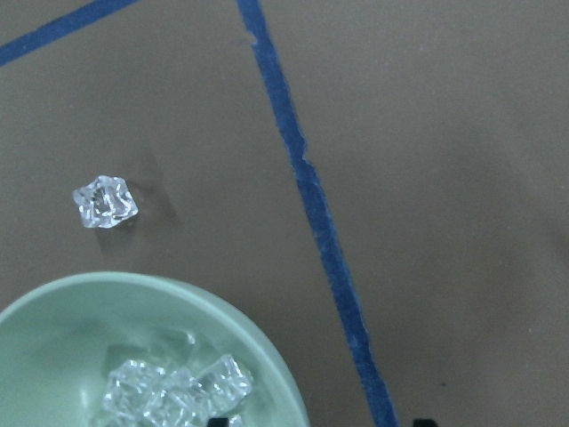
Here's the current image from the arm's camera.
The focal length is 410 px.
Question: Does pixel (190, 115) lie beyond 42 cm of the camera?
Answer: No

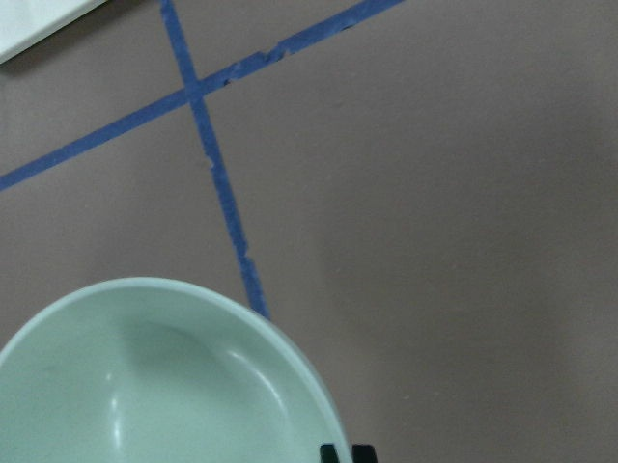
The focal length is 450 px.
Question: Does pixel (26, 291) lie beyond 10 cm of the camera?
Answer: Yes

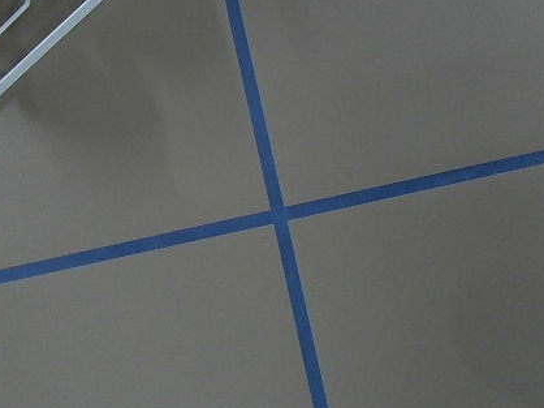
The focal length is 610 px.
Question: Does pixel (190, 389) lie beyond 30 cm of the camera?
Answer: Yes

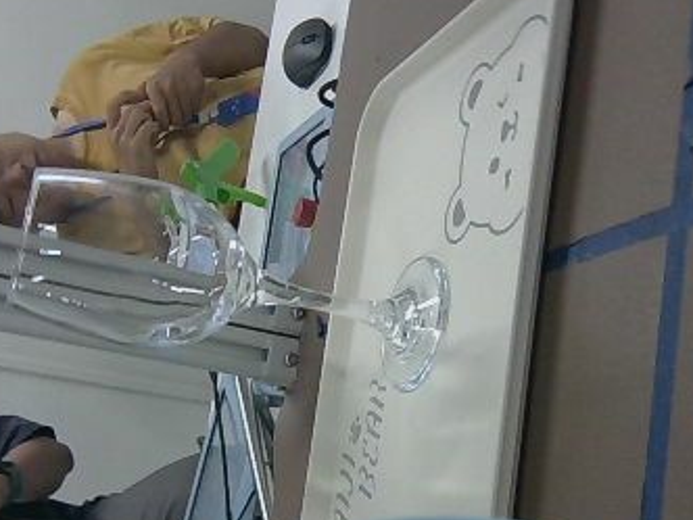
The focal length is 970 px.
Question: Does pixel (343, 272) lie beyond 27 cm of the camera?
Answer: Yes

